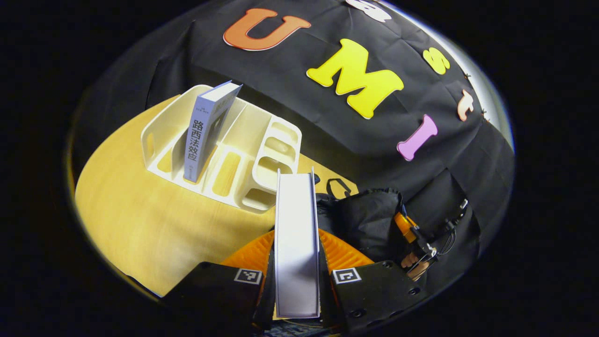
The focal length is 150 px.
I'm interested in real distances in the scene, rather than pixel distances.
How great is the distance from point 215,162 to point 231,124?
0.14 meters

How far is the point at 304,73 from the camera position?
45.6 cm

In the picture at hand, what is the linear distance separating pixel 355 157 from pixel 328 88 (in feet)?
1.34

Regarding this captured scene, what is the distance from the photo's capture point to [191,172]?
0.30m

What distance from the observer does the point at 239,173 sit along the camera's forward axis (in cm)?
43.1

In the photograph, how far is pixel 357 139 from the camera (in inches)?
25.45

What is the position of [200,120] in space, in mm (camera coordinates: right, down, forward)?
(-171, -100, 204)

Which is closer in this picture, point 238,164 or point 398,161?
point 238,164

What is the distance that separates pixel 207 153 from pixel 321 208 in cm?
41.9

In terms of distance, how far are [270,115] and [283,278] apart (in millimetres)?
417

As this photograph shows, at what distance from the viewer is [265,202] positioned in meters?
0.37

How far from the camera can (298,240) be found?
0.11 metres

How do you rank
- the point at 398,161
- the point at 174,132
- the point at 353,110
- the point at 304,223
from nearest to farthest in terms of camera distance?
the point at 304,223 < the point at 174,132 < the point at 353,110 < the point at 398,161

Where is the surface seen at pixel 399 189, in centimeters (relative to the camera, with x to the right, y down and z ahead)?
(61.7, 13.3, 74.4)

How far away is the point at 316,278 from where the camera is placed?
0.08 m

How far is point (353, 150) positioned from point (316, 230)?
2.149ft

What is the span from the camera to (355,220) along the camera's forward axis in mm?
399

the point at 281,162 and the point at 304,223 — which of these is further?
the point at 281,162

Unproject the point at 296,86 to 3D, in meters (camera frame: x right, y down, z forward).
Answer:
(-0.006, -0.373, 0.492)

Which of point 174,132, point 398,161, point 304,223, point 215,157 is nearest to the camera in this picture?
point 304,223

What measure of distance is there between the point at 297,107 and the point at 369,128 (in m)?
0.34

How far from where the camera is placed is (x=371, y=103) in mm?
518

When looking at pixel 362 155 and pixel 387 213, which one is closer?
pixel 387 213
